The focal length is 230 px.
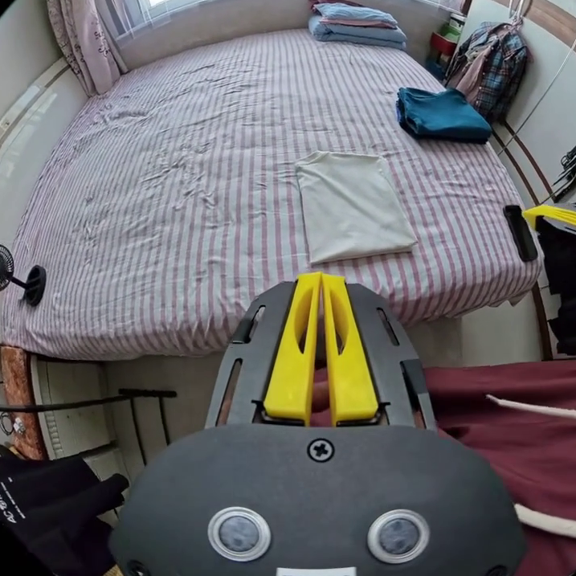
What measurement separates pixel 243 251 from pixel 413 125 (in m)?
0.577

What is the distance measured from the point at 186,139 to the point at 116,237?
0.370 meters

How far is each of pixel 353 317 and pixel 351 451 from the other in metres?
0.055

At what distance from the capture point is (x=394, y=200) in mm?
423

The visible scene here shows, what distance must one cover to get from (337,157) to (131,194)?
23.59 inches

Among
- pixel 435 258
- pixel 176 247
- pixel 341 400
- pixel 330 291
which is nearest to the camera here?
pixel 341 400

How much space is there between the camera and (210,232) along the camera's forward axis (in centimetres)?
49.0

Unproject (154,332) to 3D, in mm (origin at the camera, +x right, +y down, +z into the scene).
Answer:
(-295, 101, 452)

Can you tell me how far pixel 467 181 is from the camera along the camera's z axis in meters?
0.434

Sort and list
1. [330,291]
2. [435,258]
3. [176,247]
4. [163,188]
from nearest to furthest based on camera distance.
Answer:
[330,291], [435,258], [176,247], [163,188]

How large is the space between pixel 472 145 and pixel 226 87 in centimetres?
90.9

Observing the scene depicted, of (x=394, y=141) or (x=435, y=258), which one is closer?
(x=435, y=258)

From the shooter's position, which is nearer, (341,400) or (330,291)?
(341,400)

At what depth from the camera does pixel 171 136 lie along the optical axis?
0.607 meters

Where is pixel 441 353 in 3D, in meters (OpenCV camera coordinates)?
(0.641, 0.292, 0.797)

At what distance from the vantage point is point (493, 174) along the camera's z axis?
42.6 centimetres

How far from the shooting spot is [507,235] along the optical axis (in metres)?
0.393

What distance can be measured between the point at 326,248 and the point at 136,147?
0.772 meters

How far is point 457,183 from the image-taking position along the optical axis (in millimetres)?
437

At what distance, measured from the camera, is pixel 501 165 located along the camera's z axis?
433mm

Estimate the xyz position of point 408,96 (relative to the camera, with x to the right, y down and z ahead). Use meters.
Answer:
(0.356, -0.590, 0.474)

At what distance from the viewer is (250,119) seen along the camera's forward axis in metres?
0.574

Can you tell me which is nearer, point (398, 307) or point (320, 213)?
point (398, 307)
